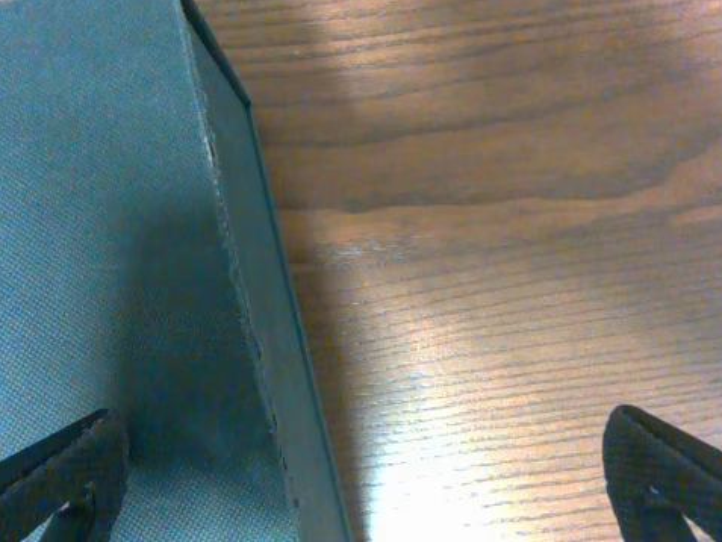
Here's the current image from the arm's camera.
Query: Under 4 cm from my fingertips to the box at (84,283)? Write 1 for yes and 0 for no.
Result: 0
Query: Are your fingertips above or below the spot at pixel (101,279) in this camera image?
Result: below
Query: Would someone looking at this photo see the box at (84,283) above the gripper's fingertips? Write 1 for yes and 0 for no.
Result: 1
